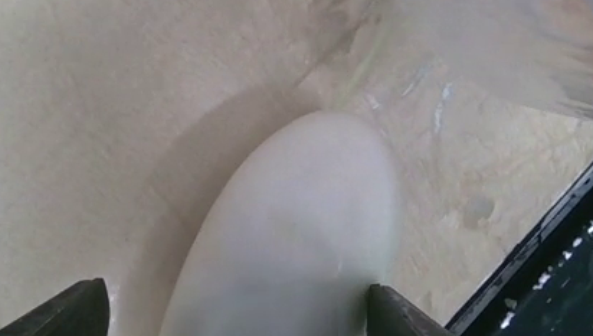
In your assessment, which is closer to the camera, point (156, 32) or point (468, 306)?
point (156, 32)

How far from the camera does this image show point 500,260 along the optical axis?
0.23 m

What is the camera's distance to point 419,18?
0.19m

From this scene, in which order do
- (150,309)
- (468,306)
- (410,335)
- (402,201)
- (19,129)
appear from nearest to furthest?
(410,335)
(19,129)
(150,309)
(402,201)
(468,306)

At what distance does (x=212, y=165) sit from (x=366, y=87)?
5.3 cm

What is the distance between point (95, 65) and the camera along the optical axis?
6.45 inches

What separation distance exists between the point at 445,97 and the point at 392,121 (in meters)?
0.02

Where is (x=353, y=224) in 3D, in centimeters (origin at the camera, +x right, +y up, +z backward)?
(1.5, -1.5, -16.6)

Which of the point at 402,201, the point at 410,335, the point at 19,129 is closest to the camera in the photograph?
the point at 410,335

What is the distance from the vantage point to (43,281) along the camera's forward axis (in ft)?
0.56

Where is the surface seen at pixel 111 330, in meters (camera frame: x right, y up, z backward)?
(-0.055, -0.048, -0.180)

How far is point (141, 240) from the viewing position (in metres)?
0.18

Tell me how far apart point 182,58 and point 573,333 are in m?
0.18

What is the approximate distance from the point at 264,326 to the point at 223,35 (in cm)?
8.0

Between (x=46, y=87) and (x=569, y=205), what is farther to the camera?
(x=569, y=205)

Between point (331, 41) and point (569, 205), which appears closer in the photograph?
point (331, 41)

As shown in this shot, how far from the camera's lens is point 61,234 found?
0.556ft

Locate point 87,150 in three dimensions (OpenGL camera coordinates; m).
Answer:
(-0.057, 0.005, -0.167)

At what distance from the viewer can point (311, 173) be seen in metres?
0.17

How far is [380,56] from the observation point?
19.3cm

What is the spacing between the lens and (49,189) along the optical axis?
166mm

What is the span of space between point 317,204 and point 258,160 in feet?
0.07

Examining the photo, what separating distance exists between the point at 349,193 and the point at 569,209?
0.11 meters
